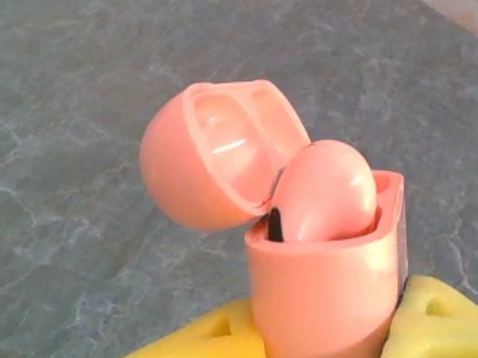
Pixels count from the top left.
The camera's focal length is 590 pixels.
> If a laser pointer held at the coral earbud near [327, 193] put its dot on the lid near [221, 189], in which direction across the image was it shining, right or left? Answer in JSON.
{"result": "left"}
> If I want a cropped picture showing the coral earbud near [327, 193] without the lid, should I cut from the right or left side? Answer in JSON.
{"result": "left"}
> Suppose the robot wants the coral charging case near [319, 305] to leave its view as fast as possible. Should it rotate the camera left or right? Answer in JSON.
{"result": "left"}
